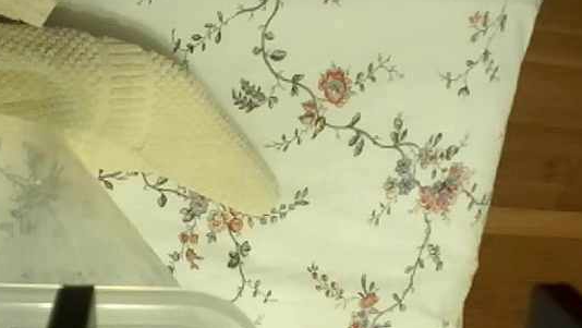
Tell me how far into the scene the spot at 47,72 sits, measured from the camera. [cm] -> 41 cm
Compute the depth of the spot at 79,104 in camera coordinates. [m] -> 0.43 m
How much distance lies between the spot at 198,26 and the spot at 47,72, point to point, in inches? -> 4 in
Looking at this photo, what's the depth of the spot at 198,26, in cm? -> 49 cm
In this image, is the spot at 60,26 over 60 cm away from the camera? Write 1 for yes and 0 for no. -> 0
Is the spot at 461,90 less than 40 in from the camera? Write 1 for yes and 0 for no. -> 1
